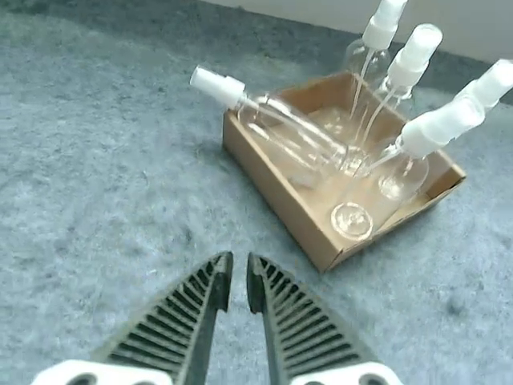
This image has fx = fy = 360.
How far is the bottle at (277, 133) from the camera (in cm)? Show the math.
Real size ≈ 15.0 cm
Edges: (194, 71), (332, 174)
Size in the image = √((332 - 194)² + (174 - 71)²) = 172 px
Distance from the camera = focal length · real size / size in the image = 360 · 15.0 / 172 = 31.4 cm
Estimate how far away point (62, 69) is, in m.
0.353
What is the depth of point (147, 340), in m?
0.080
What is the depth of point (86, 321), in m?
0.231
